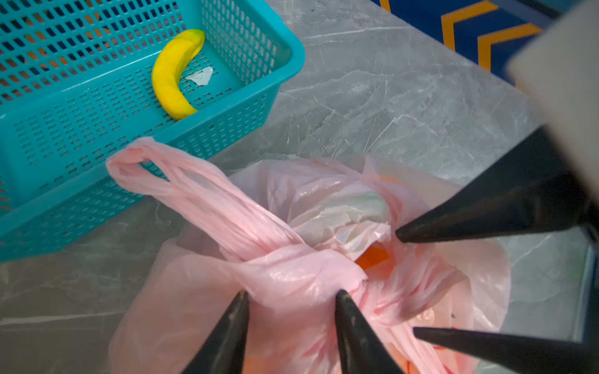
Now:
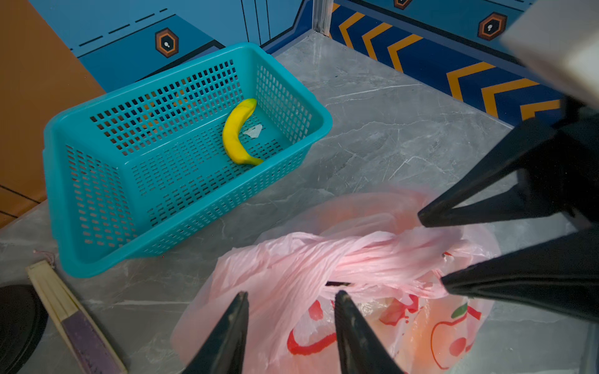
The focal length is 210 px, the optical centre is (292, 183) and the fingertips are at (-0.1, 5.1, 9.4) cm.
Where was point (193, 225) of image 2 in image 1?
[110, 198]
